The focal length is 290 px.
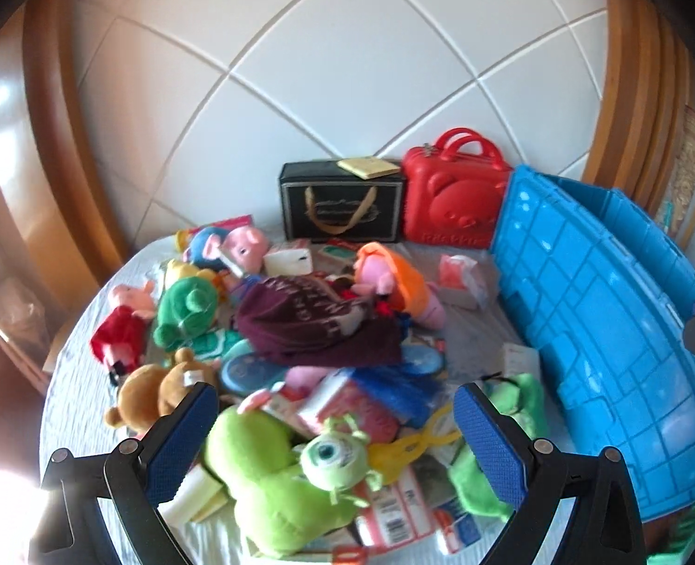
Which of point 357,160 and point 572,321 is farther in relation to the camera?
point 357,160

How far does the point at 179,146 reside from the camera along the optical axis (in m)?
0.60

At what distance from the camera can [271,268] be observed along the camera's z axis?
0.54m

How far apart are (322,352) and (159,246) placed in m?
0.68

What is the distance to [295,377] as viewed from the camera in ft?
1.10

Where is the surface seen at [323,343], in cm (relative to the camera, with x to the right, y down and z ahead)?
(-2.4, 6.2, 29.1)

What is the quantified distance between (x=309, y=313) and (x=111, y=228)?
2.445 feet

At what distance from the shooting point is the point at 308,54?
49.4cm

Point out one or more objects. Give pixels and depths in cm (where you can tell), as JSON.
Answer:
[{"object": "light bedspread", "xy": [77, 402]}, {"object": "brown bear plush", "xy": [156, 393], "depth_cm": 30.7}, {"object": "white quilted headboard", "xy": [342, 76], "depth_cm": 54.0}, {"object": "green one-eyed plush", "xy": [296, 467], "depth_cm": 26.2}, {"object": "black gift box", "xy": [342, 202], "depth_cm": 62.5}, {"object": "green frog plush", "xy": [189, 309], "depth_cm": 41.2}]

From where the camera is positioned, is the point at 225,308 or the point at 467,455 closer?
the point at 467,455

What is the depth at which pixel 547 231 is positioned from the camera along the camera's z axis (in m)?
0.35

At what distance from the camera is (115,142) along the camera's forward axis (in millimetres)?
530

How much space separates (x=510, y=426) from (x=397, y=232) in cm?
64.5

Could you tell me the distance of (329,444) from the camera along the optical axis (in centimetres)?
25.6

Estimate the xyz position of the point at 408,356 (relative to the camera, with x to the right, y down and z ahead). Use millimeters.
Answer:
(77, 92, 345)

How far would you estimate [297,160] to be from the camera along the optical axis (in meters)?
0.68

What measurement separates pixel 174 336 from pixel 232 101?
0.54 m

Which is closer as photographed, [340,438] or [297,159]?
[340,438]
